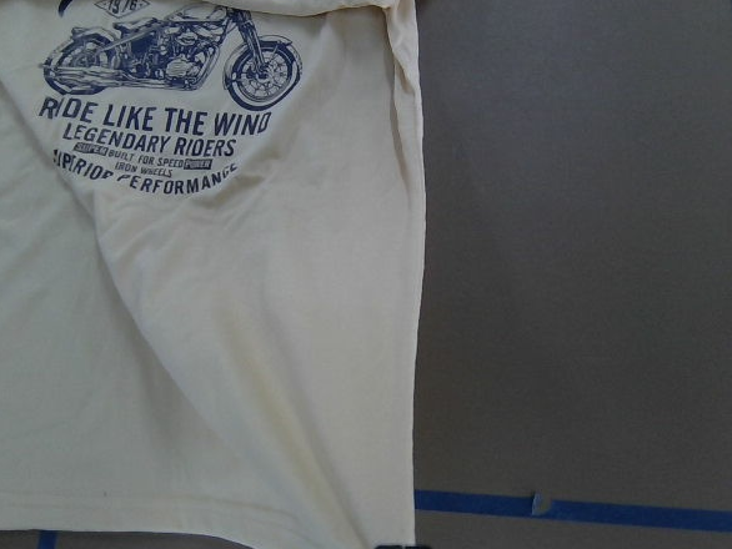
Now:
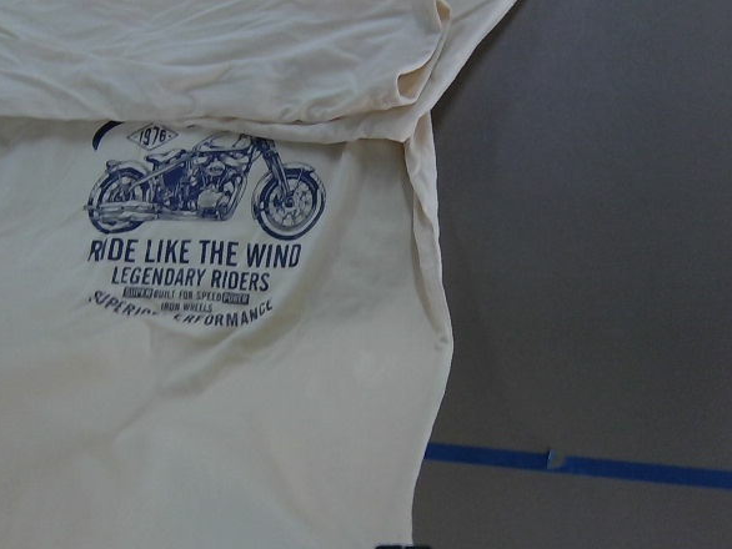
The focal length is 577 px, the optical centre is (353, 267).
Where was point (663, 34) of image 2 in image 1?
[643, 36]
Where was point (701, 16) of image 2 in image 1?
[682, 18]
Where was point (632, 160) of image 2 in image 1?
[615, 170]
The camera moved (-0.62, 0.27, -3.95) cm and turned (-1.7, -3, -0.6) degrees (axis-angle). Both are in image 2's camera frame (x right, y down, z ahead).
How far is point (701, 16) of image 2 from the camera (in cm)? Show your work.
Same point in image 1: (682, 18)
Lens distortion: small
Without the rotation = (682, 18) rotated by (1.7, 3, 0.6) degrees = (731, -7)
Parallax in x = 731 - 701 = 30 px
Pixels from centre = 731 - 353 = 378 px
Depth = (focal length * move right - pixels from centre * move ahead) / parallax = (577 * (-0.62) - 378 * (-3.95)) / 30 = (-357.74 - (-1493.1)) / 30 = 1135.36 / 30 = 37.8 cm
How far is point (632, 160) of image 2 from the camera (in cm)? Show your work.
Same point in image 1: (615, 170)
Lens distortion: small
Without the rotation = (615, 170) rotated by (1.7, 3, 0.6) degrees = (655, 153)
Parallax in x = 655 - 632 = 23 px
Pixels from centre = 655 - 353 = 302 px
Depth = (focal length * move right - pixels from centre * move ahead) / parallax = (577 * (-0.62) - 302 * (-3.95)) / 23 = (-357.74 - (-1192.9)) / 23 = 835.16 / 23 = 36.3 cm
